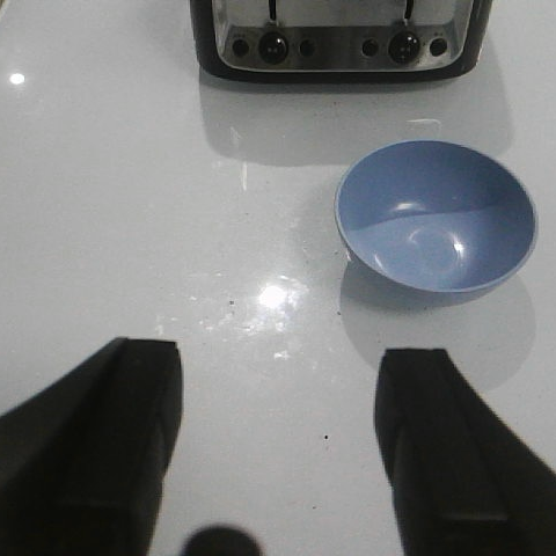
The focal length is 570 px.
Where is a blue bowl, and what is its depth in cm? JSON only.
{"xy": [432, 213], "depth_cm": 44.3}
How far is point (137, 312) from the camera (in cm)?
40.9
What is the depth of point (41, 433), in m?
0.08
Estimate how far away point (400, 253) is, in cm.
43.0
